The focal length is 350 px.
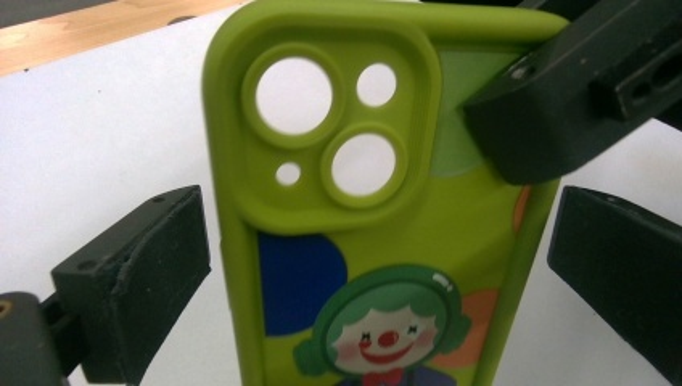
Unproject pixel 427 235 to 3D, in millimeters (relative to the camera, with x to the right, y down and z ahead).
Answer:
(16, 8, 66)

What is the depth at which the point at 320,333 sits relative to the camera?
8.5cm

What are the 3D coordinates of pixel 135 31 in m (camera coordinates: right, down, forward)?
(-0.200, -0.158, 0.337)

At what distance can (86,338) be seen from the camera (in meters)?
0.067

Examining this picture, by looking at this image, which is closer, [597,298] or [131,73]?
[597,298]

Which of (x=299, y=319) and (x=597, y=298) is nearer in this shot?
(x=299, y=319)

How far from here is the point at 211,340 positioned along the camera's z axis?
16.8 cm

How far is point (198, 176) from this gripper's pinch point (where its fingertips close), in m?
0.155

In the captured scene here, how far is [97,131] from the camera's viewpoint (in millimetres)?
235

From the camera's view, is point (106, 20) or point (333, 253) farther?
point (106, 20)

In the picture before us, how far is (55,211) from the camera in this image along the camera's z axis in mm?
195

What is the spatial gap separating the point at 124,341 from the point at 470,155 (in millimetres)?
77

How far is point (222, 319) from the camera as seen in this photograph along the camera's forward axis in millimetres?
175

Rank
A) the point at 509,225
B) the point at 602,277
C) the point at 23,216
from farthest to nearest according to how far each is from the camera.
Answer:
the point at 23,216
the point at 602,277
the point at 509,225

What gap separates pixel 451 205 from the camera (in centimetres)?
6.4

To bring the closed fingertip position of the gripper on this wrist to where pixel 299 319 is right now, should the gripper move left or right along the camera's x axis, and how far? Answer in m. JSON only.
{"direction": "left", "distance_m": 0.019}

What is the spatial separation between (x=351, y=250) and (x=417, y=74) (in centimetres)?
3.3

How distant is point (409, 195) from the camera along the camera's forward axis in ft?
0.231

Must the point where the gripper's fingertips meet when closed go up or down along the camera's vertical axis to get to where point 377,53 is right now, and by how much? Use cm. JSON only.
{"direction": "up", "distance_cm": 2.6}

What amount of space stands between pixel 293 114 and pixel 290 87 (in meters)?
0.034

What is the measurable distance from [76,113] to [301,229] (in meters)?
0.262

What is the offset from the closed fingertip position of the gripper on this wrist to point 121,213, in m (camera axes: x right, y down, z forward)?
(-0.137, 0.010, 0.089)

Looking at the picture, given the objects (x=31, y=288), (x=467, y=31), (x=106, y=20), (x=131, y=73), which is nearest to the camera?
(x=467, y=31)

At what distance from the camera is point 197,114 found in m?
0.259

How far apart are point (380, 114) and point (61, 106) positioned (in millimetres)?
273

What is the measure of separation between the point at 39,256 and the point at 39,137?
91 millimetres

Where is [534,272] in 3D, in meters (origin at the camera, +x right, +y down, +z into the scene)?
(0.125, 0.051, 0.224)
